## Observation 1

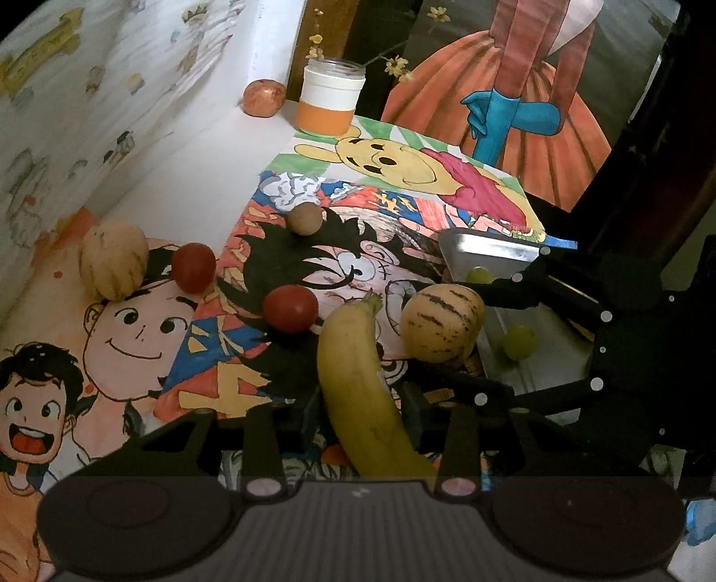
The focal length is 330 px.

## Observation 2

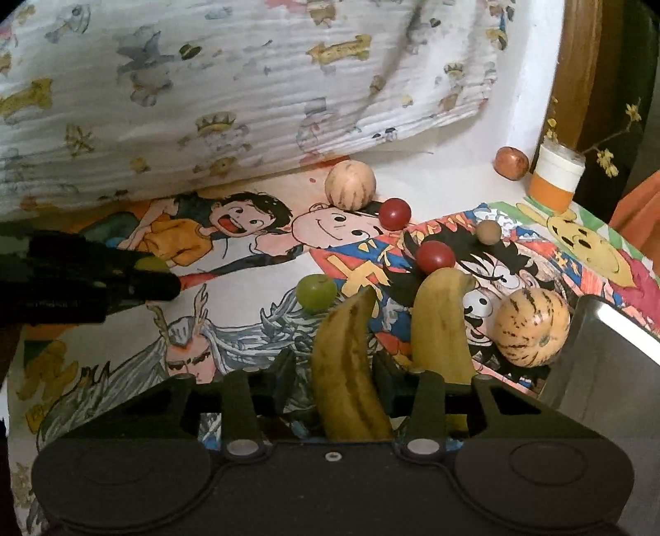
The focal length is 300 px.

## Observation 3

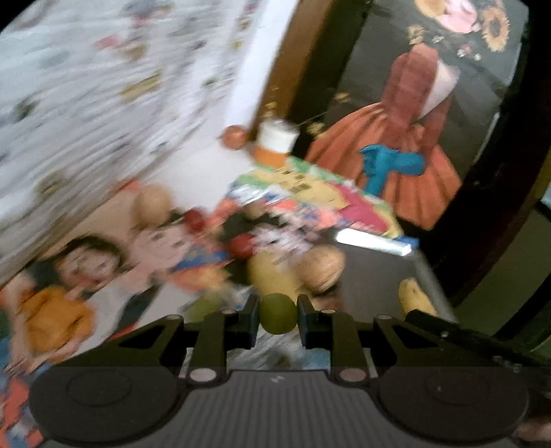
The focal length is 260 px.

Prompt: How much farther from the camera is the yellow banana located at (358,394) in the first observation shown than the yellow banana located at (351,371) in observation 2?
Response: 28 millimeters

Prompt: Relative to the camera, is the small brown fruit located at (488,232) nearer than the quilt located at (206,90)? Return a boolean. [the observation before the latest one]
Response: false

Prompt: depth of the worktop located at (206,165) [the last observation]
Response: 482 millimeters

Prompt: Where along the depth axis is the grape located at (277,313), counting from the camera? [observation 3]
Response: 143 millimeters

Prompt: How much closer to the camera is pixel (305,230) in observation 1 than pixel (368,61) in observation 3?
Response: 396 millimeters

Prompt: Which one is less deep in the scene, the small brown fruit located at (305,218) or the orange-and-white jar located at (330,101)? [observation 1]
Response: the small brown fruit

